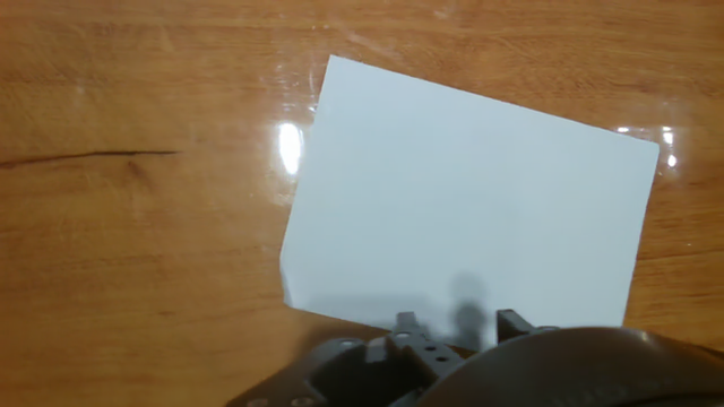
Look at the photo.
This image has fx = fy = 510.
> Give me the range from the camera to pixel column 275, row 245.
Approximately 0.417 metres
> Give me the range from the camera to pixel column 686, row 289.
Approximately 0.449 metres
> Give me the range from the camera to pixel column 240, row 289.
Approximately 0.413 metres
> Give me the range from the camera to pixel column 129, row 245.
Approximately 0.405 metres
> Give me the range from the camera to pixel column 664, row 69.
Approximately 0.456 metres
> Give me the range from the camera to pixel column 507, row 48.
Approximately 0.442 metres
